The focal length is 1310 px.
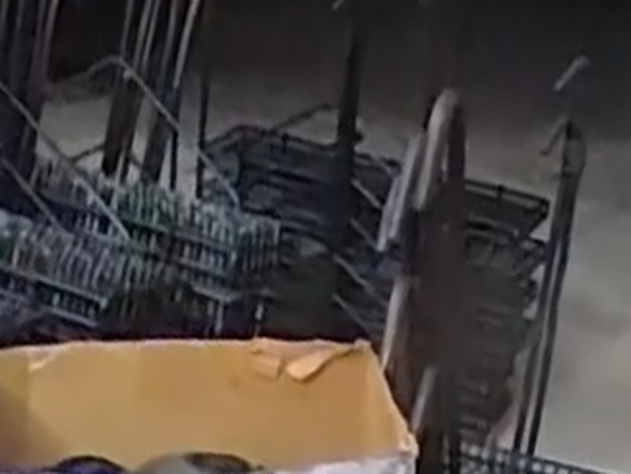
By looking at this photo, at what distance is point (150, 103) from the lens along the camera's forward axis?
6.678ft

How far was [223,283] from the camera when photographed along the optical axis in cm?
168.1

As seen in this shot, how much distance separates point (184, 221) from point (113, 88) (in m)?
0.46

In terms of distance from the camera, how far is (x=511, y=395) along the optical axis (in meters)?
2.29

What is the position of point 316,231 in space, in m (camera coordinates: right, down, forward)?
(0.002, -0.010, 2.493)

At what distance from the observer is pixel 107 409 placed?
37.21 inches

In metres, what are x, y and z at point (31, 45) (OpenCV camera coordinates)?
(-0.400, -0.269, 1.903)

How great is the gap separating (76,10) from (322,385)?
1263 mm

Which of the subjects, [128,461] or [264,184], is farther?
[264,184]

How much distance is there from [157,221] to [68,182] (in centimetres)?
17.5

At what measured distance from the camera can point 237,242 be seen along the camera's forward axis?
5.453 ft

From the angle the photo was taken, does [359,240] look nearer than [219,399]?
No

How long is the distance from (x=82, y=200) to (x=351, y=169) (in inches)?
33.47

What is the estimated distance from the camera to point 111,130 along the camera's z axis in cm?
199.1

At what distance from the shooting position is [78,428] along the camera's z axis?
3.097ft

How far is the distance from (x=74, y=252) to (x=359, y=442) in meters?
0.65

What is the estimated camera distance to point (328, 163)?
8.450ft

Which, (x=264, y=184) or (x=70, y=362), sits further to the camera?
(x=264, y=184)

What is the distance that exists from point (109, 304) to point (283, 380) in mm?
504

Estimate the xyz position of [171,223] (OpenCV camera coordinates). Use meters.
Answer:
(-0.180, -0.016, 1.659)

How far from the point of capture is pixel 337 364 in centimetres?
93.9
